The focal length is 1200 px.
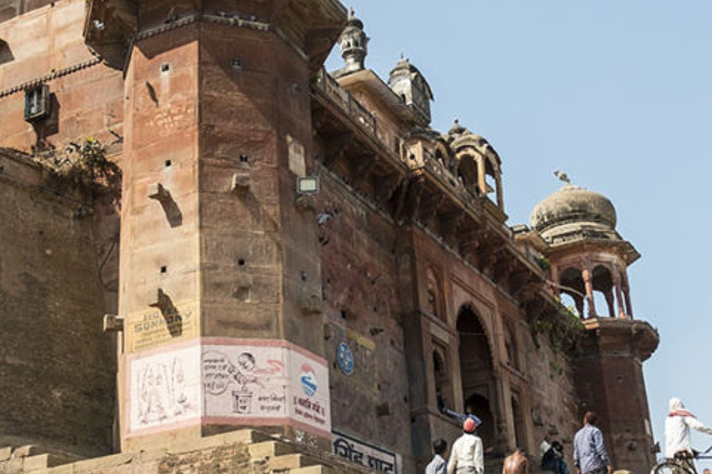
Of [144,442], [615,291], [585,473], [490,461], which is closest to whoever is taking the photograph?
[585,473]

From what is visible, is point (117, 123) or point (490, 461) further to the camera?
point (490, 461)

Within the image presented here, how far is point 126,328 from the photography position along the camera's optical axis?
54.4 feet

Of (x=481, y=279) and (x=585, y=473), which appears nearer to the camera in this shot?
(x=585, y=473)

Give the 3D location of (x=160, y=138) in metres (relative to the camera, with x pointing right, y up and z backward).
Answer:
(-2.80, 1.42, -17.55)

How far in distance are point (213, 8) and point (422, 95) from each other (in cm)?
1080

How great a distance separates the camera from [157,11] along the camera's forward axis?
18446mm

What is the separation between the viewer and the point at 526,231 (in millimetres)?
32550

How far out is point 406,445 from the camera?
20.6m

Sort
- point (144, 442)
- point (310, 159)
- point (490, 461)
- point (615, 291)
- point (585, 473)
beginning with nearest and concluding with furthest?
point (585, 473), point (144, 442), point (310, 159), point (490, 461), point (615, 291)

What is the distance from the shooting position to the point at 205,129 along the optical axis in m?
17.3

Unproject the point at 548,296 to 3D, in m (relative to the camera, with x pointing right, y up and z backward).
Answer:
(4.72, -1.47, -29.16)

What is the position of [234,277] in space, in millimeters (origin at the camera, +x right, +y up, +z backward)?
(-1626, -549, -16361)

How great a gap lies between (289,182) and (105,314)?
3712 mm

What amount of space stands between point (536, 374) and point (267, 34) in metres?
13.2

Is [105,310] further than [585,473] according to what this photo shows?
Yes

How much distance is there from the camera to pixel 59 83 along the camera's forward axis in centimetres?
2104

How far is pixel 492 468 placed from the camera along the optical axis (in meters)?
24.1

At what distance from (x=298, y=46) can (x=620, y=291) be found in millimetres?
17104

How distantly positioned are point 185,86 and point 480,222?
9.20 metres

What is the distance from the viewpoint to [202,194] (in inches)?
660

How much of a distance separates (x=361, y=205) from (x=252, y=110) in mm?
4826

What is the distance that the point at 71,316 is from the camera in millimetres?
18669
